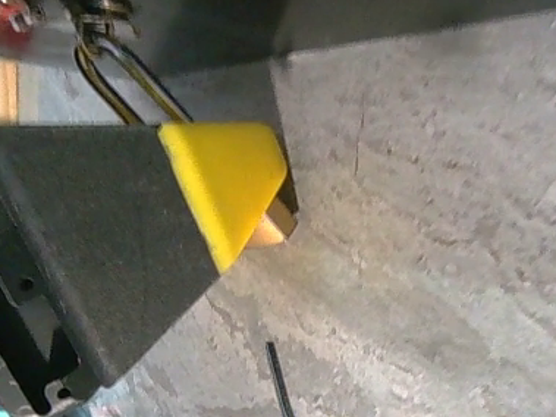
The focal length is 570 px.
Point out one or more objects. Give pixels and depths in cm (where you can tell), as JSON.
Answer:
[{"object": "tiny brass-gold padlock", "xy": [279, 228], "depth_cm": 16.2}, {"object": "small silver hasp", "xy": [100, 21]}, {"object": "thin dark metal key", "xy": [280, 385]}]

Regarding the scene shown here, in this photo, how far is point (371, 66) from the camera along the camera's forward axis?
144 millimetres

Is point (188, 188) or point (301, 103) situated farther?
point (301, 103)

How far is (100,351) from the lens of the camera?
0.362ft

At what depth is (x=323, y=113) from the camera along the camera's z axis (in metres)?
0.158

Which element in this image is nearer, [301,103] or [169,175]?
[169,175]

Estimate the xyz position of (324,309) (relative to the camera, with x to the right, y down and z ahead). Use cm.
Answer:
(1.3, 2.8, 15.6)

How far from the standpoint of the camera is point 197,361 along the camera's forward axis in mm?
211

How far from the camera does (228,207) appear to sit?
0.138 metres

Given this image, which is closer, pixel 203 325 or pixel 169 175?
pixel 169 175

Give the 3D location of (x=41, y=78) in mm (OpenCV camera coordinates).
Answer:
(-150, -82, 373)

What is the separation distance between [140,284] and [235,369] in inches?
3.17

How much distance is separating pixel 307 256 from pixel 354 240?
0.064ft

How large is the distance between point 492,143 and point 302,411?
9.3cm

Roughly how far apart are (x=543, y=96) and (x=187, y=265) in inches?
3.23

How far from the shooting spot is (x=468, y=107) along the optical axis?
12.1cm

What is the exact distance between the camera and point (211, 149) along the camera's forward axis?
0.137 metres

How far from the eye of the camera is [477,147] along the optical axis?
11.9cm
